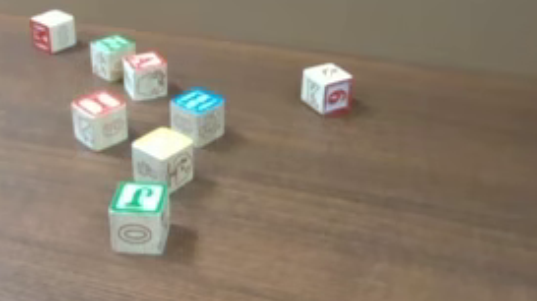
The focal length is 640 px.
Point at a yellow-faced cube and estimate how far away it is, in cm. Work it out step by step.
Position in the image: (164, 148)
Edges: (132, 160), (191, 160)
Span in pixels = 191 − 132 = 59 px
Real span ≈ 3.8 cm
Depth = focal length × real span / span in pixels = 640 × 3.8 / 59 = 41.2 cm
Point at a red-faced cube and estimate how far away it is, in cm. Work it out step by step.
Position in the image: (325, 79)
Edges: (326, 63), (326, 113)
Span in pixels = 113 − 63 = 50 px
Real span ≈ 4.0 cm
Depth = focal length × real span / span in pixels = 640 × 4.0 / 50 = 51.2 cm
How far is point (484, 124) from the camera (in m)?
0.517
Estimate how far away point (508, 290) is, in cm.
35.1
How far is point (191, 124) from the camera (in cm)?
46.5
